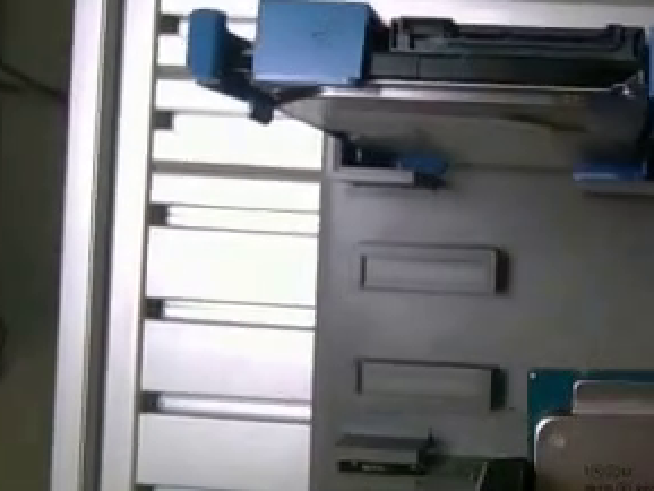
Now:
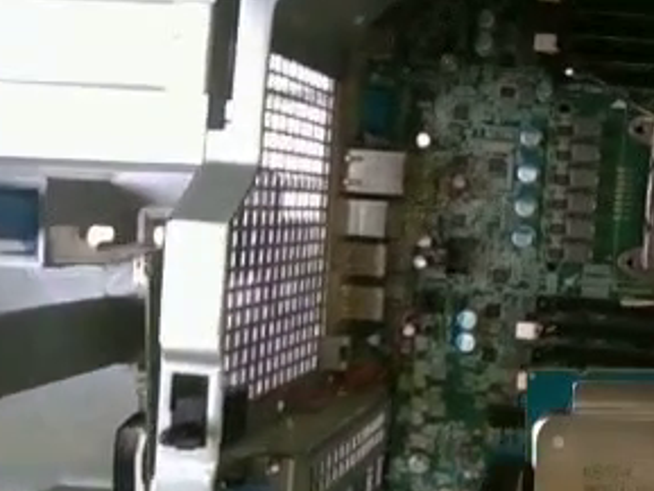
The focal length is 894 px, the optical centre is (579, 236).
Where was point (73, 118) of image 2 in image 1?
hidden
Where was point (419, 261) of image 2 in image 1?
out of view
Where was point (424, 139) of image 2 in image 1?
out of view
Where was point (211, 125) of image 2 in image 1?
out of view
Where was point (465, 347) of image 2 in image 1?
out of view
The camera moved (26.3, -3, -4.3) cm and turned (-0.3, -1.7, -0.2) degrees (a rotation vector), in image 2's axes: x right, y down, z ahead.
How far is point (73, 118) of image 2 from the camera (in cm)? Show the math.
In image 1: hidden, so can't triangulate
Depth by eye ≈ 40.8 cm
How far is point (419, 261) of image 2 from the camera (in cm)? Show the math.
In image 1: out of view, so can't triangulate
Depth by eye ≈ 36.7 cm
